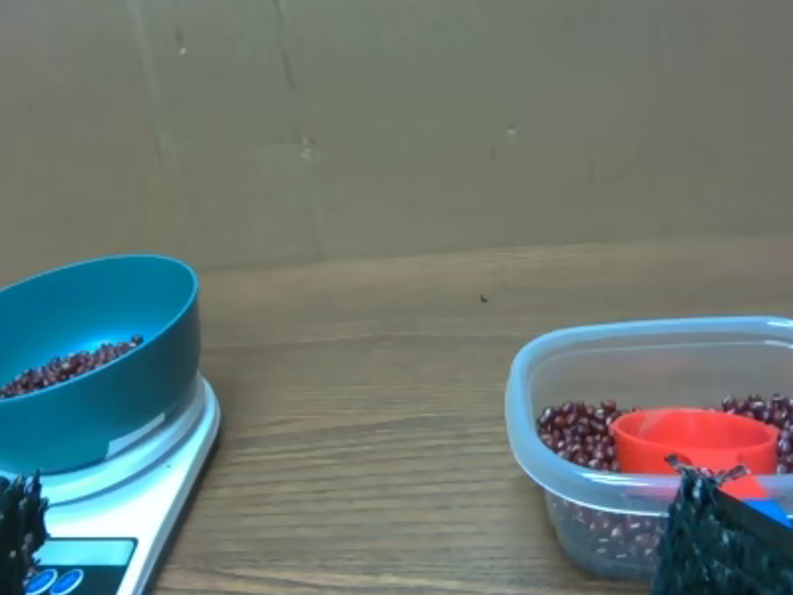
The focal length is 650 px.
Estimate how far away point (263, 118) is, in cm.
60.7
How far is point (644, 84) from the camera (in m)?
0.537
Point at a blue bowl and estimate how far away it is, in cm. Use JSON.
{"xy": [108, 299], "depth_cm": 45.1}
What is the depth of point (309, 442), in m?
0.401
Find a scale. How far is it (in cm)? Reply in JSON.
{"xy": [116, 500], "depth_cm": 34.5}
